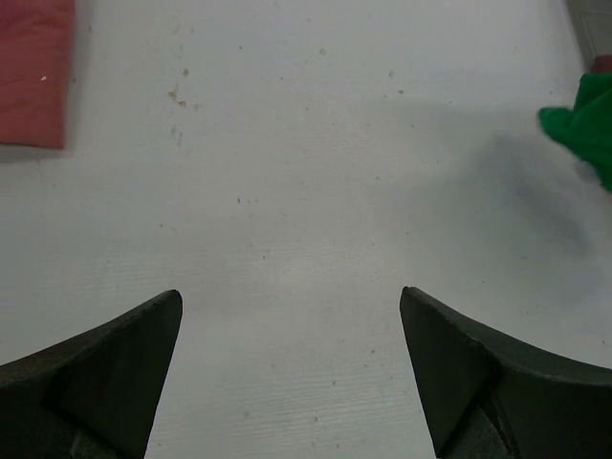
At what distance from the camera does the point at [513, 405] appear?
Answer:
0.070 meters
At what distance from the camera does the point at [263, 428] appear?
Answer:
0.330 meters
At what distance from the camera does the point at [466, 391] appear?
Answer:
0.091 meters
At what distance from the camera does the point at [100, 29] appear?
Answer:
0.383 meters
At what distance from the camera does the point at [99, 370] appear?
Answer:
0.089 meters
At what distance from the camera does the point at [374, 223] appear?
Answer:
0.408 meters
